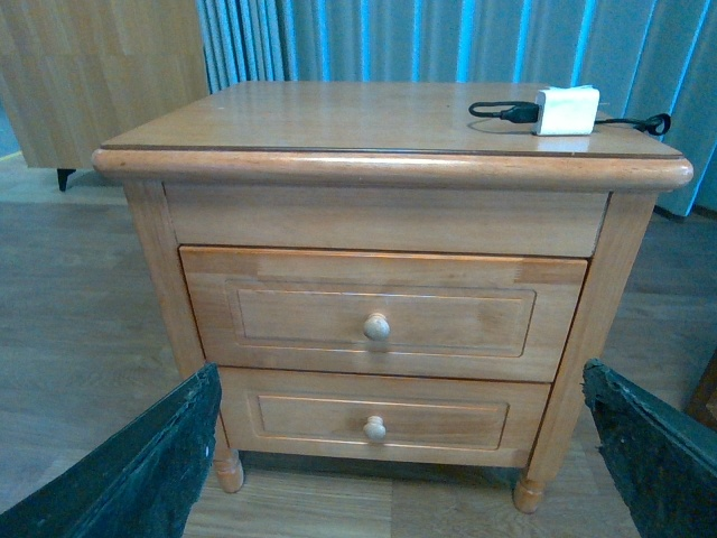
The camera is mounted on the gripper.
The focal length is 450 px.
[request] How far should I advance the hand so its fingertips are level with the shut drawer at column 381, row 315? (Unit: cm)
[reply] The shut drawer at column 381, row 315: 27.9 centimeters.
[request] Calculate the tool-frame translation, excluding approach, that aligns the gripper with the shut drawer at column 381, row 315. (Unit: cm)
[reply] The gripper should go 1.2 centimeters right and 18.1 centimeters down.
